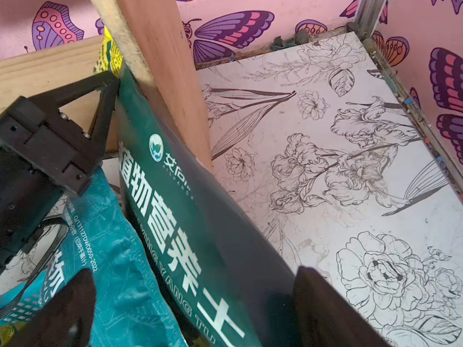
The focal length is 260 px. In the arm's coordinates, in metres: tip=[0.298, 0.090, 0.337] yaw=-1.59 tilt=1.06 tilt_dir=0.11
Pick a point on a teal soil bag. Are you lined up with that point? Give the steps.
Teal soil bag: pixel (114, 249)
Spot straight below the gripper: (252, 311)
Error right in the image ≈ -0.094 m
Error up in the image ≈ 0.035 m
Image right, in the arm's axes = (cos(yaw), sin(yaw)) = (cos(-1.59), sin(-1.59)) = (-0.019, -1.000)
Image up, in the arm's axes = (-sin(yaw), cos(yaw)) = (1.000, -0.019)
Move = error right × image right + error up × image up = -0.094 × (-0.019, -1.000) + 0.035 × (1.000, -0.019) = (0.037, 0.093) m
Goal = tip + move = (0.298, 0.090) + (0.037, 0.093) = (0.335, 0.183) m
Length of the move = √(0.037² + 0.093²) = 0.100 m
Lined up (within 0.02 m)? 0.100 ≥ 0.02, so no
